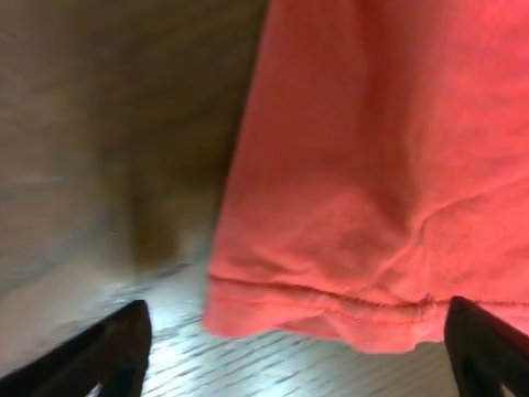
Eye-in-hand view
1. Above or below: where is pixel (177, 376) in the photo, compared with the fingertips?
below
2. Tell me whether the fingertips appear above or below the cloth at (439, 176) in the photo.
below
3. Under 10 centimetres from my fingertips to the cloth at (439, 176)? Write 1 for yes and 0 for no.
1
